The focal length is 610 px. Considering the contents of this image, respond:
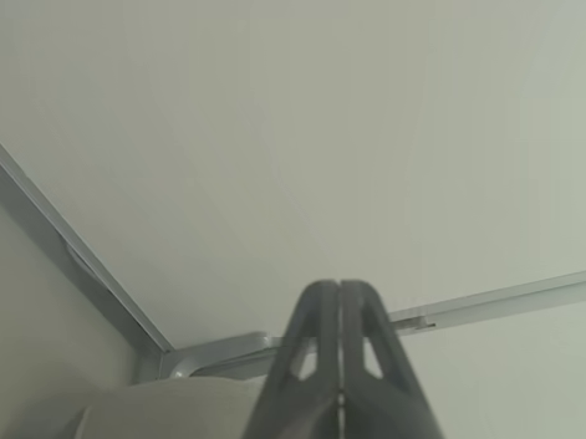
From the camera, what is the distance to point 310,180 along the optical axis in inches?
31.00

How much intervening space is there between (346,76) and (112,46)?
250 millimetres

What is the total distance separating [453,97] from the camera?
0.694 meters

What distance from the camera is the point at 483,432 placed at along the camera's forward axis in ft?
3.638

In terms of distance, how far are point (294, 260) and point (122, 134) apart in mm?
295

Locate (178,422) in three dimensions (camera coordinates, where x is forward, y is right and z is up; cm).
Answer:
(64.8, -11.9, -21.6)

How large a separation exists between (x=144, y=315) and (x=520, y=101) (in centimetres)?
64.3

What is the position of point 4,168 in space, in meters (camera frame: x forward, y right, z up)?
(0.778, -0.350, 0.062)

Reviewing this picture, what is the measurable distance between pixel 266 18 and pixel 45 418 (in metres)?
0.592

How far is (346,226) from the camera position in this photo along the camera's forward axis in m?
0.839

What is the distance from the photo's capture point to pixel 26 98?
71.3 centimetres

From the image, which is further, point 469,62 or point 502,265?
point 502,265

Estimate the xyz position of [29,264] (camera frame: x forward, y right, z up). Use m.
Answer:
(0.885, -0.366, -0.063)

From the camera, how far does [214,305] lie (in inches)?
37.88

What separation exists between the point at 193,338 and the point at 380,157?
47.1 cm

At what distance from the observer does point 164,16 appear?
0.642m

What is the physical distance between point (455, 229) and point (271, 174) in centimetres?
26.9

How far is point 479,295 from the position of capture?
2.980ft

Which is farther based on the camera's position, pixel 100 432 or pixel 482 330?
pixel 482 330

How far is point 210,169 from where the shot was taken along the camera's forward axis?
777 mm
